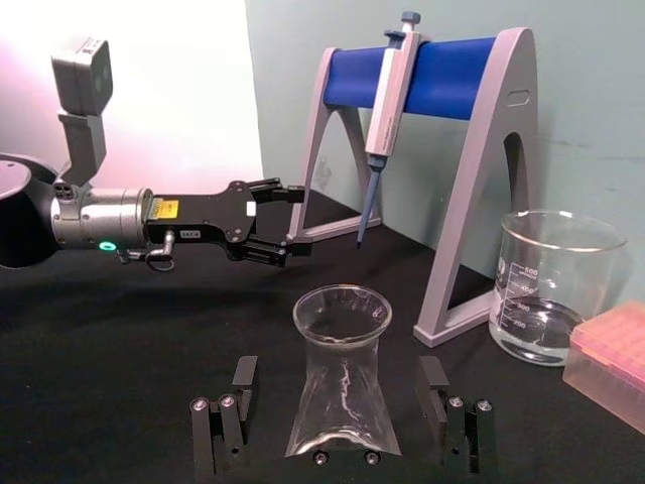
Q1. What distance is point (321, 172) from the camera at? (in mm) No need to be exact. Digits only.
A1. 821

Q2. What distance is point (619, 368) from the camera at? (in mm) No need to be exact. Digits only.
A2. 288

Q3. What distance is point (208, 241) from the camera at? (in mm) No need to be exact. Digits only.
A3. 369

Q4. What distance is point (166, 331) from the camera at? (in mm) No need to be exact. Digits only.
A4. 414

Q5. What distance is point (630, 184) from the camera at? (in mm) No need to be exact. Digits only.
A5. 340

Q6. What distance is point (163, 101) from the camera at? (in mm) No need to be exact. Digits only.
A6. 951

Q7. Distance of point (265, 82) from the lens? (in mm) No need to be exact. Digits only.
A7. 955

